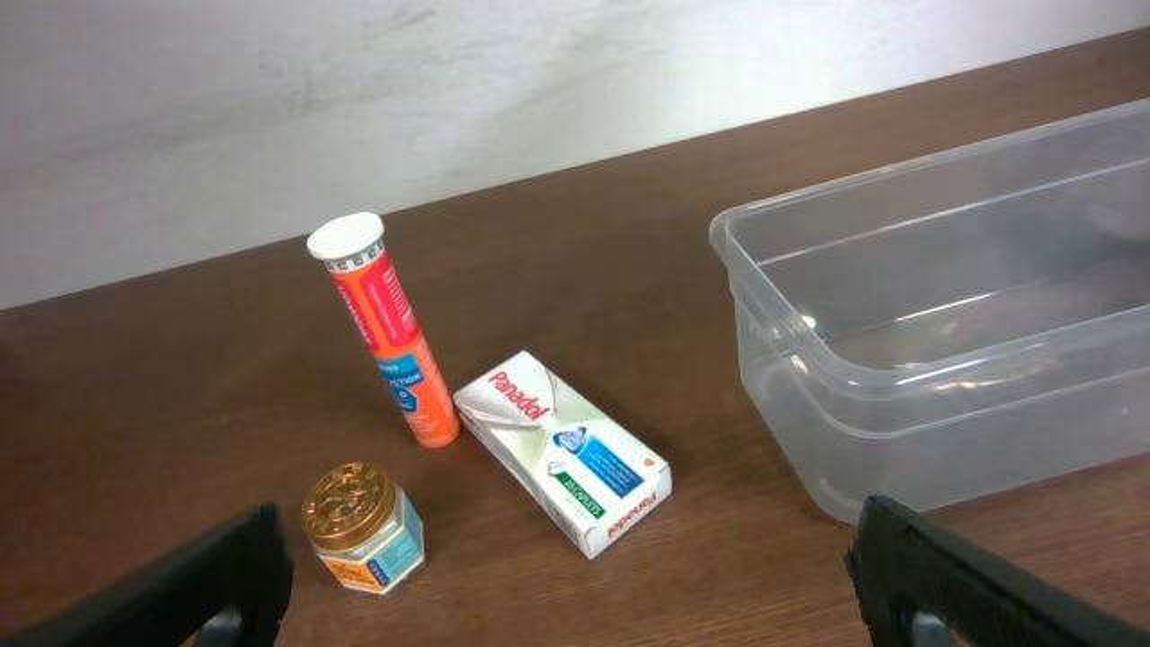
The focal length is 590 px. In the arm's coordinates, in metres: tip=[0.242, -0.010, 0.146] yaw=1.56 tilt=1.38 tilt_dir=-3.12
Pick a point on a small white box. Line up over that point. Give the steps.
Small white box: at (593, 475)
Spot straight below the gripper: below the picture
Gap right in the picture ~ -0.015 m
Gap up in the picture ~ 0.116 m
Picture right, in the arm's axes = (cos(yaw), sin(yaw)) = (cos(1.56), sin(1.56)) = (0.011, 1.000)
Picture up, in the arm's axes = (-sin(yaw), cos(yaw)) = (-1.000, 0.011)
Move = gap right * picture right + gap up * picture up = -0.015 * (0.011, 1.000) + 0.116 * (-1.000, 0.011) = (-0.116, -0.014) m
Goal = tip + move = (0.242, -0.010) + (-0.116, -0.014) = (0.126, -0.024) m
Distance to move = sqrt((-0.116)**2 + (-0.014)**2) = 0.117 m
Lined up already (within 0.02 m)? 0.117 >= 0.02, so no
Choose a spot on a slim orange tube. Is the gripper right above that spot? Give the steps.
Slim orange tube: at (345, 243)
Spot straight below the gripper: below the picture
Gap right in the picture ~ -0.107 m
Gap up in the picture ~ 0.169 m
Picture right, in the arm's axes = (cos(yaw), sin(yaw)) = (cos(1.56), sin(1.56)) = (0.011, 1.000)
Picture up, in the arm's axes = (-sin(yaw), cos(yaw)) = (-1.000, 0.011)
Move = gap right * picture right + gap up * picture up = -0.107 * (0.011, 1.000) + 0.169 * (-1.000, 0.011) = (-0.170, -0.105) m
Goal = tip + move = (0.242, -0.010) + (-0.170, -0.105) = (0.072, -0.115) m
Distance to move = sqrt((-0.170)**2 + (-0.105)**2) = 0.200 m
Lined up (within 0.02 m)? 0.200 >= 0.02, so no
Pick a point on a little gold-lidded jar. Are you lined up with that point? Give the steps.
Little gold-lidded jar: at (362, 520)
Spot straight below the gripper: below the picture
Gap right in the picture ~ -0.110 m
Gap up in the picture ~ 0.087 m
Picture right, in the arm's axes = (cos(yaw), sin(yaw)) = (cos(1.56), sin(1.56)) = (0.011, 1.000)
Picture up, in the arm's axes = (-sin(yaw), cos(yaw)) = (-1.000, 0.011)
Move = gap right * picture right + gap up * picture up = -0.110 * (0.011, 1.000) + 0.087 * (-1.000, 0.011) = (-0.088, -0.109) m
Goal = tip + move = (0.242, -0.010) + (-0.088, -0.109) = (0.154, -0.119) m
Distance to move = sqrt((-0.088)**2 + (-0.109)**2) = 0.140 m
Lined up (within 0.02 m)? 0.140 >= 0.02, so no
